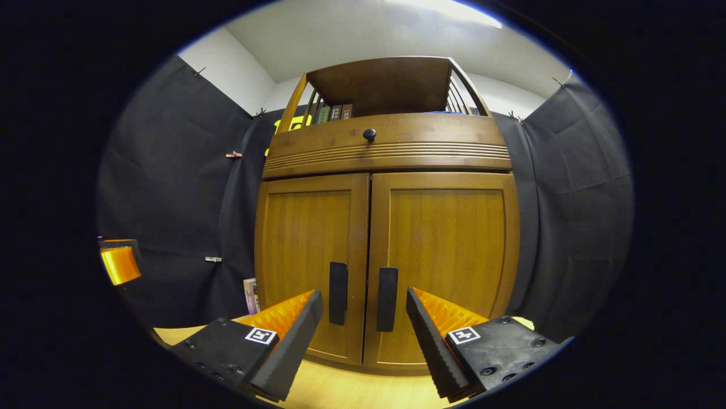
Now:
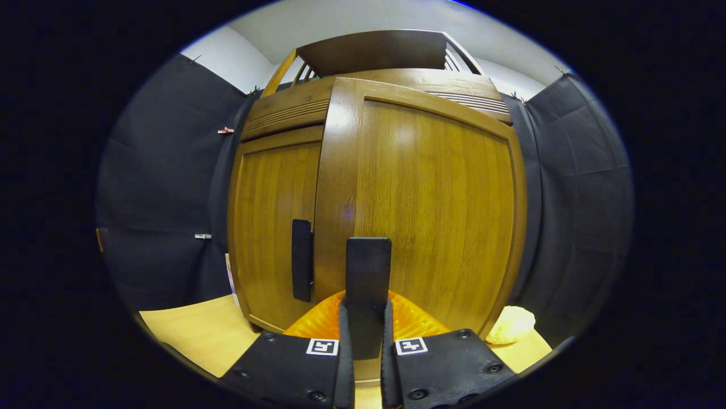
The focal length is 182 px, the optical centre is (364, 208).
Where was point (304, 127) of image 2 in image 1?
[331, 174]
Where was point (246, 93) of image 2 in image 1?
[252, 115]
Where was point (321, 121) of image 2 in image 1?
[346, 171]
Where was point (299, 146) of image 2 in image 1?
[327, 193]
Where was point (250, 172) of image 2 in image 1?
[277, 212]
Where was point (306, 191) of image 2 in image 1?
[337, 234]
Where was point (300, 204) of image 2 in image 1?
[332, 247]
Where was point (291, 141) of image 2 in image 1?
[319, 186]
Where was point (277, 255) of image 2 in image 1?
[309, 288]
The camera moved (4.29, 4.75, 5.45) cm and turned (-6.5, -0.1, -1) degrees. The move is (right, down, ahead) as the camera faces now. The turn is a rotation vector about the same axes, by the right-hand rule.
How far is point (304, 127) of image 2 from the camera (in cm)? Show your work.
In image 1: (331, 174)
Lens distortion: too large to triangulate
Depth by eye ≈ 29.2 cm
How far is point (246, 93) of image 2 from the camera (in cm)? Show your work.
In image 1: (252, 115)
Lens distortion: too large to triangulate
Depth by eye ≈ 84.3 cm
